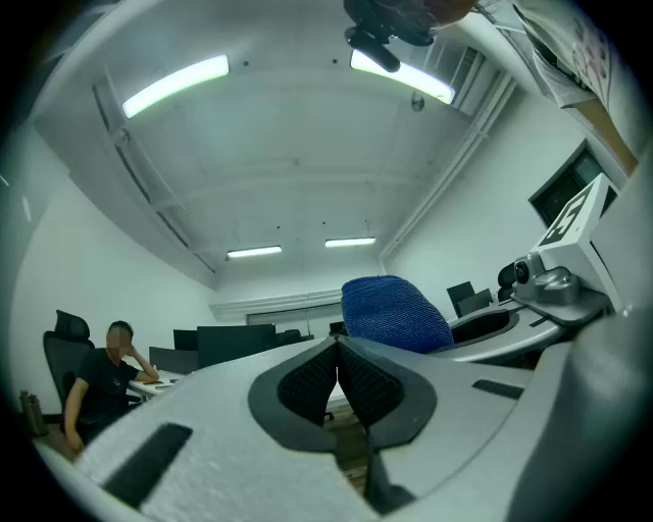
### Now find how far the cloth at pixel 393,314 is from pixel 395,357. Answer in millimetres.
29 millimetres

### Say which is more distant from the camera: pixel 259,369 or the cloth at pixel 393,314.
the cloth at pixel 393,314

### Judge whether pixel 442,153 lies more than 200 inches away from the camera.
no

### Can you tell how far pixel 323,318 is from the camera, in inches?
169.2 inches

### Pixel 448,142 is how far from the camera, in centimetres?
191.5 centimetres

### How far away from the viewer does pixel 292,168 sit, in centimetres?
229.8 centimetres

